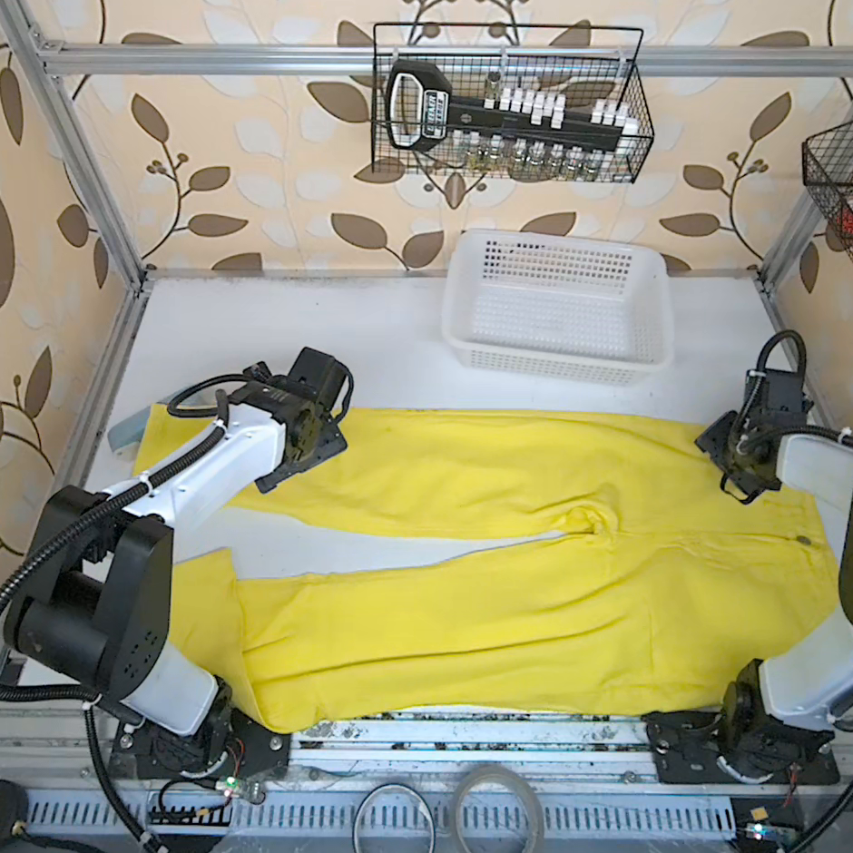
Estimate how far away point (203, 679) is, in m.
0.641
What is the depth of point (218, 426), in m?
0.572
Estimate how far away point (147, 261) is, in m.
1.258
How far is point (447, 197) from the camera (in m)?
1.142
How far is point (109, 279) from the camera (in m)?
1.194
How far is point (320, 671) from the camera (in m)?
0.794
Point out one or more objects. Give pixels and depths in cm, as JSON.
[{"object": "white plastic basket", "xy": [538, 305], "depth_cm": 118.2}]
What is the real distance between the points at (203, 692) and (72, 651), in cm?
23.3
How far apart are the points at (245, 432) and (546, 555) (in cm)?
48.9
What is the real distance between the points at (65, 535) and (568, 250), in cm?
91.1
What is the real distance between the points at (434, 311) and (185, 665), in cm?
60.0
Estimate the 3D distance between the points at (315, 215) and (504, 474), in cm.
55.2
